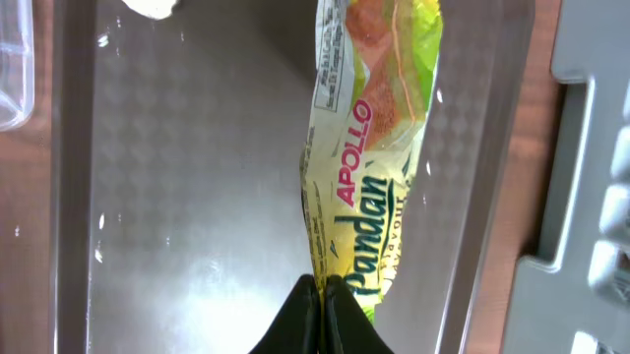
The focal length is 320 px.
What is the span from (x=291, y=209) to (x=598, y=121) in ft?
0.75

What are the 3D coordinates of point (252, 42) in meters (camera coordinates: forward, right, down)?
(0.209, -0.042, -0.088)

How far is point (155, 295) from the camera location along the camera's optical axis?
0.22 metres

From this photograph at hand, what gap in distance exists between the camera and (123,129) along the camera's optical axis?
0.20 meters

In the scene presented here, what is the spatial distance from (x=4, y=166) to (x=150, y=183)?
82 mm

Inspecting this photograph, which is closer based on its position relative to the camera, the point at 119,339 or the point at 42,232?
the point at 42,232

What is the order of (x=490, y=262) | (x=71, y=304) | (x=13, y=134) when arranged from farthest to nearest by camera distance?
(x=490, y=262)
(x=71, y=304)
(x=13, y=134)

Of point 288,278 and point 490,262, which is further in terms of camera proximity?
point 490,262

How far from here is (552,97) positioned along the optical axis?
263mm

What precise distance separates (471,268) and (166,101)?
0.27 meters

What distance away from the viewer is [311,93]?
22.2 centimetres

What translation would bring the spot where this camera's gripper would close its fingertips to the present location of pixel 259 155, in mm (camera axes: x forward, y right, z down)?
(126, -39, -48)

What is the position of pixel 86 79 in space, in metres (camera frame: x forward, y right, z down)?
(0.192, -0.140, -0.059)

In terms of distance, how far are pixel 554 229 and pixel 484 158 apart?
0.275ft

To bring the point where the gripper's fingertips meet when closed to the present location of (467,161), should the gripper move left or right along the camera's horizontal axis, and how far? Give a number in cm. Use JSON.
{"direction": "right", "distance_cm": 12.2}

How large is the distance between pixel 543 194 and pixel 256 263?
0.826ft

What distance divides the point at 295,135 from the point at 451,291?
0.617 feet

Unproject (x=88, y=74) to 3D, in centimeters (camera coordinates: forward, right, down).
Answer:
(19.2, -13.9, -6.2)

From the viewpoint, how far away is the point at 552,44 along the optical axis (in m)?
0.26

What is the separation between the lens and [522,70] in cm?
25.3

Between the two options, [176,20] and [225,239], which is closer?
[176,20]

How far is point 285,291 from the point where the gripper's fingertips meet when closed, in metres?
0.16

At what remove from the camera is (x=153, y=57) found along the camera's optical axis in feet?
0.65

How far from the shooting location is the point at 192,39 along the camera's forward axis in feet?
0.66

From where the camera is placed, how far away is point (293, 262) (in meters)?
0.24

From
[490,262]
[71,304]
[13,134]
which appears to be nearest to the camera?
[13,134]

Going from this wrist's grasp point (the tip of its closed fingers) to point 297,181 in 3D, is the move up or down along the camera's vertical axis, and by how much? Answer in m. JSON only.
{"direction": "up", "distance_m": 0.031}
